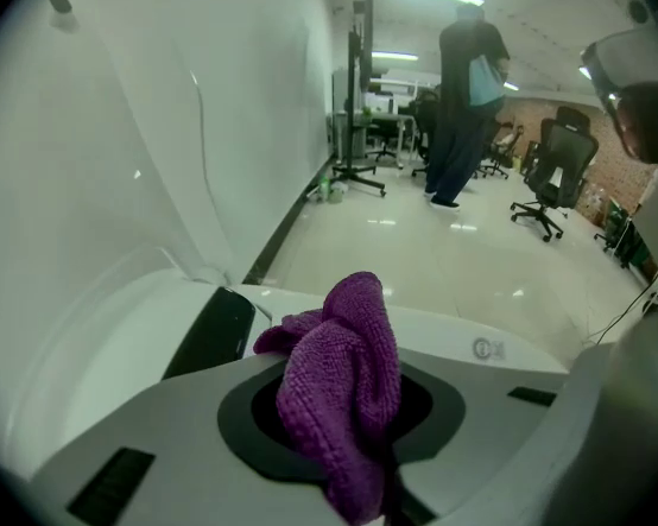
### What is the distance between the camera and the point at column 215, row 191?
~475 millimetres

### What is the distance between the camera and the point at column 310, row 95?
~1185 millimetres

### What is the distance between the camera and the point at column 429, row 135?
~1419 millimetres

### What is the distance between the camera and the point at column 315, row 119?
~1416 millimetres

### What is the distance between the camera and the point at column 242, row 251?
~652 millimetres

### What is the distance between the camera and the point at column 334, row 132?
~2038 millimetres

